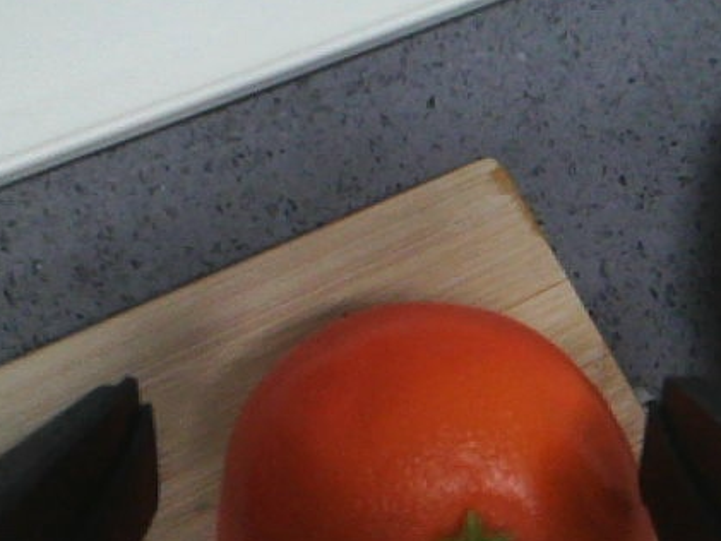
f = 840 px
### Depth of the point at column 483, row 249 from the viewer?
18.7 cm

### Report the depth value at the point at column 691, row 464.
9.9 cm

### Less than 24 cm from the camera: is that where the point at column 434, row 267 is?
yes

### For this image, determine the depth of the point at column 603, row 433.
12.7 cm

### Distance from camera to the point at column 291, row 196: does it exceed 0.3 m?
no

